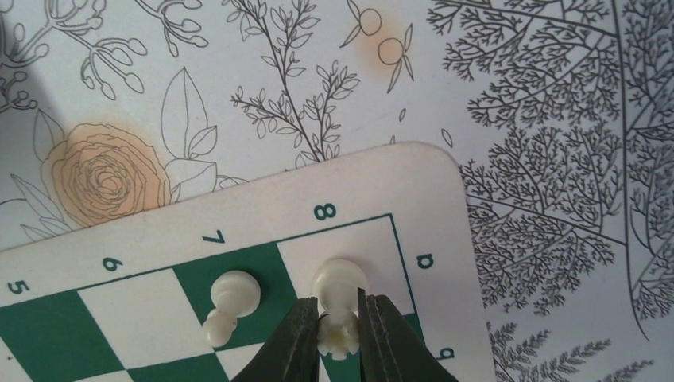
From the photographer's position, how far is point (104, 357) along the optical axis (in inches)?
4.97

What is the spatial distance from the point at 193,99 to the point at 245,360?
9.2 cm

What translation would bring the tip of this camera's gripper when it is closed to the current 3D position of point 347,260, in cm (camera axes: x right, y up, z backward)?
(0.1, 1.3, -1.3)

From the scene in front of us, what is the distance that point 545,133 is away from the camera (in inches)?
3.69

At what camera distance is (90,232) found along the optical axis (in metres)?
0.110

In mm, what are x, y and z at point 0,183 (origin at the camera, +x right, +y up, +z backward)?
(-107, 3, -107)

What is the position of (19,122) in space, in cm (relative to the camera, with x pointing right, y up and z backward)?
(-9.5, 2.1, -10.0)

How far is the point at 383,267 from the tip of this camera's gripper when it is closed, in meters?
0.021

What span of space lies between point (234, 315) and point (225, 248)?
0.82 inches

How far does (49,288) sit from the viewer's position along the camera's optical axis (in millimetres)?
117

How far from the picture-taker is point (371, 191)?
10.1 centimetres

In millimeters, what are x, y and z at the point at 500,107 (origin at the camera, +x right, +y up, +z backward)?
(44, 23, -92)

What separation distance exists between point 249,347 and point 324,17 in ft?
0.359

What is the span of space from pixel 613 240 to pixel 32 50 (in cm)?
17.7

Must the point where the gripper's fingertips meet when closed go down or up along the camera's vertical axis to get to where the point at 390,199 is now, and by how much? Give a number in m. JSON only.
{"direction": "up", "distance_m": 0.032}

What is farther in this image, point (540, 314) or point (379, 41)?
point (540, 314)

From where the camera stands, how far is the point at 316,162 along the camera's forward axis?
0.100m

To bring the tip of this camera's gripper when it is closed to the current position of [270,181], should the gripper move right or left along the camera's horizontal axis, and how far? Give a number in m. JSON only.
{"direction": "left", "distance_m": 0.022}

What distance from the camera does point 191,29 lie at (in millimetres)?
90

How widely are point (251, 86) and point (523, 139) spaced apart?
77mm

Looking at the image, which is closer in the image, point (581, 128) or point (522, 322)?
point (581, 128)

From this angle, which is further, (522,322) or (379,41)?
(522,322)

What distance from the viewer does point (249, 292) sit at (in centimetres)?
10.9

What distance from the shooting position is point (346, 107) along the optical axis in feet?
0.309
